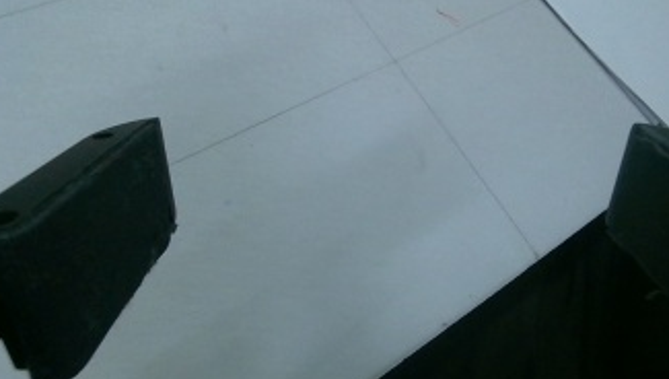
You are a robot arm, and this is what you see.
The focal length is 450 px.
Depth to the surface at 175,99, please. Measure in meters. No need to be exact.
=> Roughly 0.18 meters.
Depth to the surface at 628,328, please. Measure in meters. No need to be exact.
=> Roughly 0.17 meters.
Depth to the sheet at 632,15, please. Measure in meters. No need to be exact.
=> Roughly 0.23 meters.
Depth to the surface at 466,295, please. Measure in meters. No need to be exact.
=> Roughly 0.17 meters.
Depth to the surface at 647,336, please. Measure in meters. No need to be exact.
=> Roughly 0.17 meters.
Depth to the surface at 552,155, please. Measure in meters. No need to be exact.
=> Roughly 0.20 meters.
